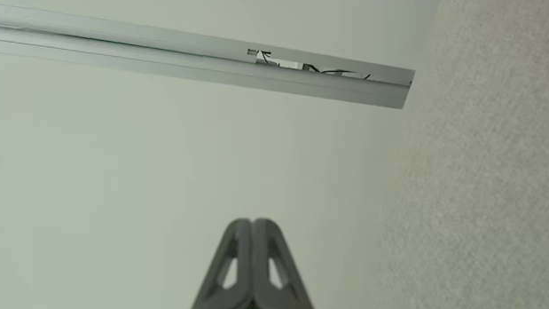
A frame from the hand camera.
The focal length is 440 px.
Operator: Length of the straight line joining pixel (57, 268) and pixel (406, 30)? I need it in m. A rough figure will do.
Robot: 0.79 m.
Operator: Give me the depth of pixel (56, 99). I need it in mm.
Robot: 693 mm.
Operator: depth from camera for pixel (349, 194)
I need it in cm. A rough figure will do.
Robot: 81 cm.
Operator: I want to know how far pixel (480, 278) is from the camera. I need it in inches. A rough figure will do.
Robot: 9 in.
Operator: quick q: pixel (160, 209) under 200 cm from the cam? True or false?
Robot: True.
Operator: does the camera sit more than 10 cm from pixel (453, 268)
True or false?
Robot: True.
